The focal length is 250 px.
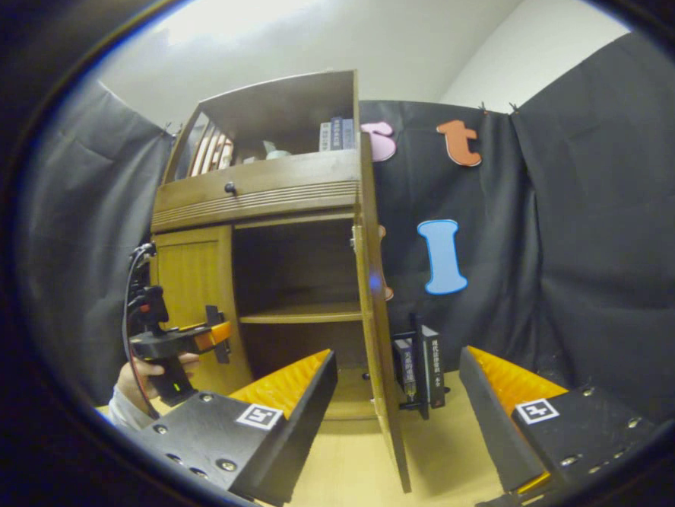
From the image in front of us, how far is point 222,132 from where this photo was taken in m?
0.66

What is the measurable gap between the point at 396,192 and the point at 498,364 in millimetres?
623

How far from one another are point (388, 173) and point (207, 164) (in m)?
0.53

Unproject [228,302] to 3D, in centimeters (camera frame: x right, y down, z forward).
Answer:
(-20.9, 10.1, 41.7)

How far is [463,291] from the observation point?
593 mm

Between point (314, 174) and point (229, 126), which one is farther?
point (229, 126)

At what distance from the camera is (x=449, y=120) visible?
690 mm

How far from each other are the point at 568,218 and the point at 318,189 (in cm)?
83.5

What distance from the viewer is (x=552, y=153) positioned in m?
0.59

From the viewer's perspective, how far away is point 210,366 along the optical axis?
0.39 metres

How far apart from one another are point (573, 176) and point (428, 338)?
83.3 centimetres

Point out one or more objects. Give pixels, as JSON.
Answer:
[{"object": "light wooden table", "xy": [356, 474]}]

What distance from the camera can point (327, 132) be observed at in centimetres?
55.5

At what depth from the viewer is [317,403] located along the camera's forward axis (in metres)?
0.10

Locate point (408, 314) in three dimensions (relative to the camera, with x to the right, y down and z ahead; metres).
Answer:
(0.181, 0.181, 0.599)

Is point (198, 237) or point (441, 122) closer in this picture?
point (198, 237)

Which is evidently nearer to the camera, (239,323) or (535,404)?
(535,404)

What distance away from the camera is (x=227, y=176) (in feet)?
1.46
